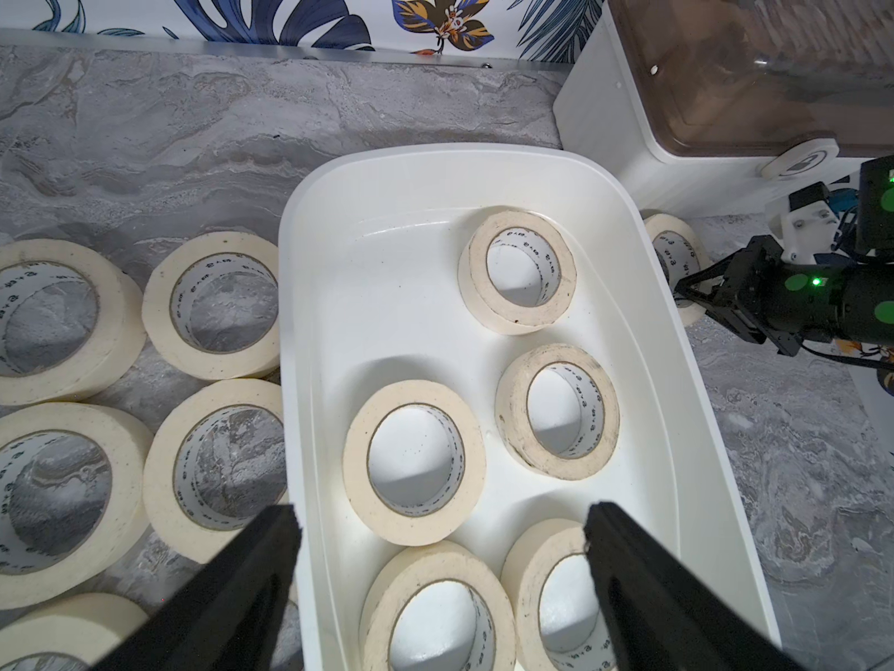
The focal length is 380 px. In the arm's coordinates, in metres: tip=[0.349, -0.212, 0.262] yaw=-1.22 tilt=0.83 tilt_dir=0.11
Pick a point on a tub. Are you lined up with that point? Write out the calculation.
Tub: at (413, 458)
Going straight down, the gripper lands at: (374, 476)
Error right in the image ~ 0.036 m
Error up in the image ~ 0.012 m
Image right, in the arm's axes = (cos(yaw), sin(yaw)) = (cos(-1.22), sin(-1.22)) = (0.344, -0.939)
Image up, in the arm's axes = (-sin(yaw), cos(yaw)) = (0.939, 0.344)
Move = error right * image right + error up * image up = 0.036 * (0.344, -0.939) + 0.012 * (0.939, 0.344) = (0.024, -0.030) m
Goal = tip + move = (0.349, -0.212) + (0.024, -0.030) = (0.373, -0.242) m
Length of the move = sqrt(0.024**2 + (-0.030)**2) = 0.038 m
Lined up (within 0.02 m)? 0.038 >= 0.02, so no
